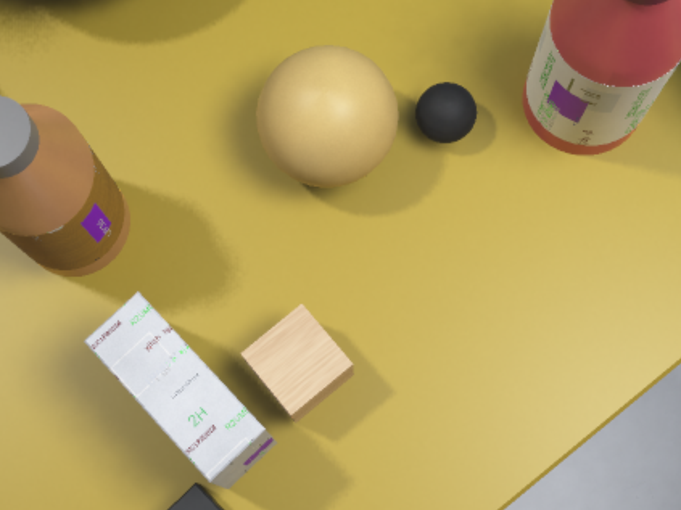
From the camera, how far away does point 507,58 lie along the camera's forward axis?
23.06 inches

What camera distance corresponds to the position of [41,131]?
45.9cm

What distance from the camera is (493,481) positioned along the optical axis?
0.54 metres

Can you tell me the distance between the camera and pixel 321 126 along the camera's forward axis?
0.51m

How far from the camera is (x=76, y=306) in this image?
0.56m

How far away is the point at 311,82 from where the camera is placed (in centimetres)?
51.5

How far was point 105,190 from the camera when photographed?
513mm

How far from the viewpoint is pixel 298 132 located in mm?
516

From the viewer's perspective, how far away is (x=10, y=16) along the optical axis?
0.60 m
